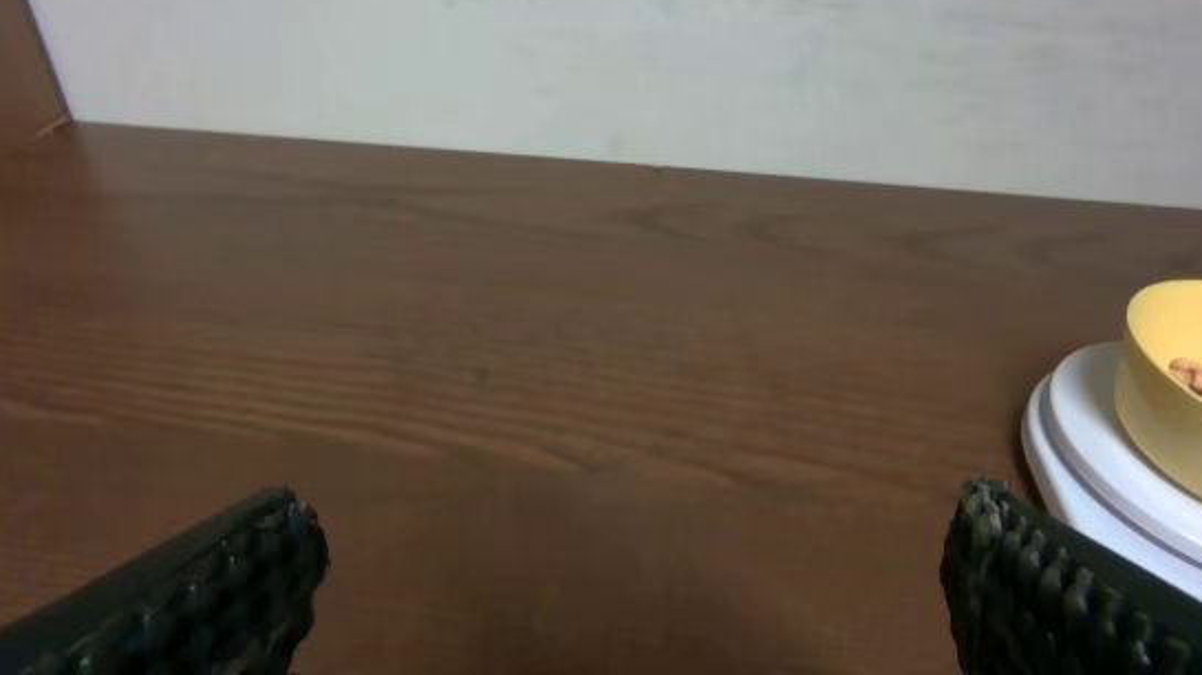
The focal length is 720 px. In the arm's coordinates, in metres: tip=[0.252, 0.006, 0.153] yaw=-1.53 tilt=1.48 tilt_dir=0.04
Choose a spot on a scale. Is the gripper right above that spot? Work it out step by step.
Scale: pixel (1123, 510)
Where the gripper would land: below the image
Gap right in the image ≈ 0.201 m
Gap up in the image ≈ 0.133 m
Image right, in the arm's axes = (cos(yaw), sin(yaw)) = (cos(-1.53), sin(-1.53)) = (0.041, -0.999)
Image up, in the arm's axes = (-sin(yaw), cos(yaw)) = (0.999, 0.041)
Move = gap right * image right + gap up * image up = 0.201 * (0.041, -0.999) + 0.133 * (0.999, 0.041) = (0.141, -0.195) m
New position = tip + move = (0.252, 0.006) + (0.141, -0.195) = (0.393, -0.189) m
Distance to move = sqrt(0.141^2 + (-0.195)^2) = 0.241 m
Lined up (within 0.02 m)? 0.241 >= 0.02, so no
